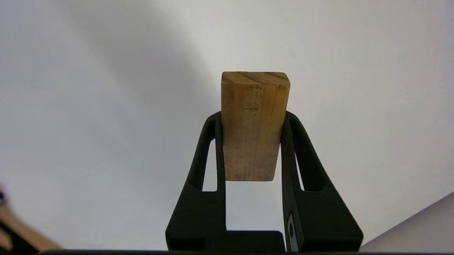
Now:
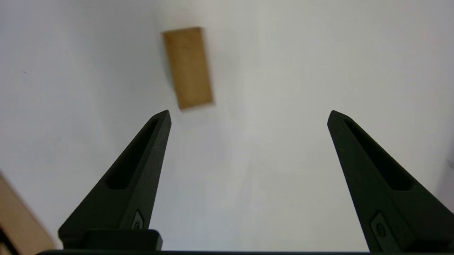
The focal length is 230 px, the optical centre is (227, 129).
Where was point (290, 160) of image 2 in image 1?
[255, 19]
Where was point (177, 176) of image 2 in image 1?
[124, 73]
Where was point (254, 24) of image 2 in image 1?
out of view
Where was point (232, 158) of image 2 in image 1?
[180, 33]
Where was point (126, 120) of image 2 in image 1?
[30, 11]
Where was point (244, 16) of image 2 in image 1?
out of view
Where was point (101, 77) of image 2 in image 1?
out of view
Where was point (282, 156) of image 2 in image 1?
[241, 16]
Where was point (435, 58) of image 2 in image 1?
out of view
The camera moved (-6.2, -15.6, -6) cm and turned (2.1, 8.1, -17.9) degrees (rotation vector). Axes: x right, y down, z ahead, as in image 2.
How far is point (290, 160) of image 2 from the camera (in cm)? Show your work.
Same point in image 1: (255, 19)
Lens distortion: small
With the camera's turn undone = (255, 19) rotated by (-2.1, -8.1, 17.9) degrees = (253, 39)
Parallax in y = 39 - 160 = -121 px
Pixels from centre = 39 - 129 = -90 px
Depth = (focal length · move down - pixels from centre · move ahead) / parallax = (230 · (-15.6) - (-90) · (-6)) / (-121) = (-3588 - 540) / (-121) = -4128 / (-121) = 34.1 cm
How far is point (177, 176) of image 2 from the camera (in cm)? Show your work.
Same point in image 1: (124, 73)
Lens distortion: small
With the camera's turn undone = (124, 73) rotated by (-2.1, -8.1, 17.9) degrees = (107, 42)
Parallax in y = 42 - 176 = -134 px
Pixels from centre = 42 - 129 = -87 px
Depth = (focal length · move down - pixels from centre · move ahead) / parallax = (230 · (-15.6) - (-87) · (-6)) / (-134) = (-3588 - 522) / (-134) = -4110 / (-134) = 30.7 cm
